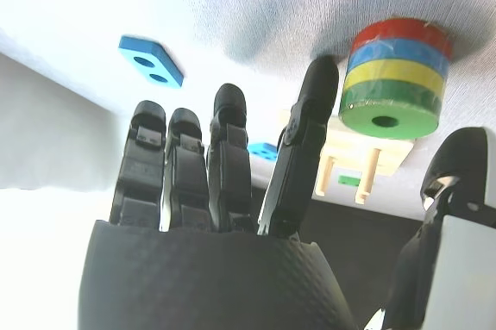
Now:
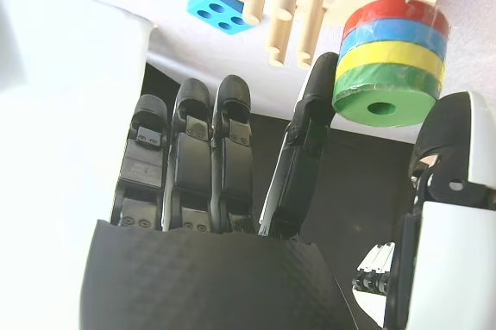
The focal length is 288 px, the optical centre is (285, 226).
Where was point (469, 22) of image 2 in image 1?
[425, 168]
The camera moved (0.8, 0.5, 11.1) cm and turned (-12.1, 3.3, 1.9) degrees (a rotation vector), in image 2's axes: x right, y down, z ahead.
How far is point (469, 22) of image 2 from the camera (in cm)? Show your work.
In image 1: (425, 168)
Lens distortion: too large to triangulate
Depth ≈ 18.2 cm
